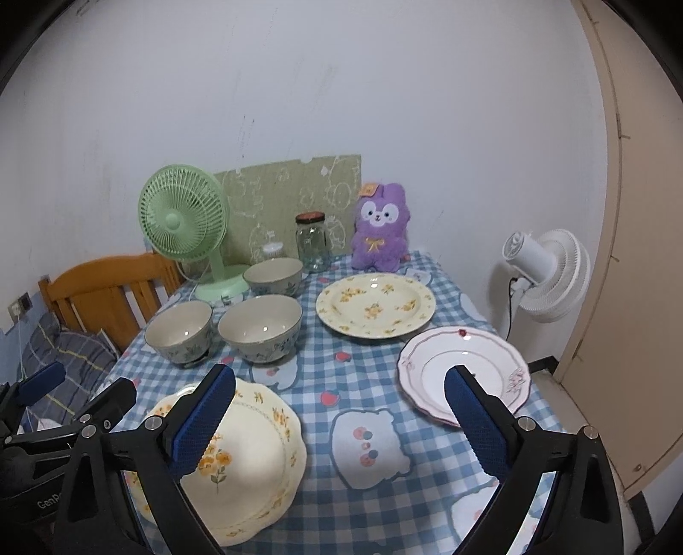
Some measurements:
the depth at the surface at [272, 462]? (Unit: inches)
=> 8.7 inches
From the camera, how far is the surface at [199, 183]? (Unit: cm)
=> 41.5 centimetres
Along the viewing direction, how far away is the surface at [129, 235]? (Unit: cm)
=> 63.4 centimetres
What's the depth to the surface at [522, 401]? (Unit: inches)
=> 8.8 inches
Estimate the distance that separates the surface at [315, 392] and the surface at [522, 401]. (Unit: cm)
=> 25.2 centimetres
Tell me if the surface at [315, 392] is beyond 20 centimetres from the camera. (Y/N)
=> Y
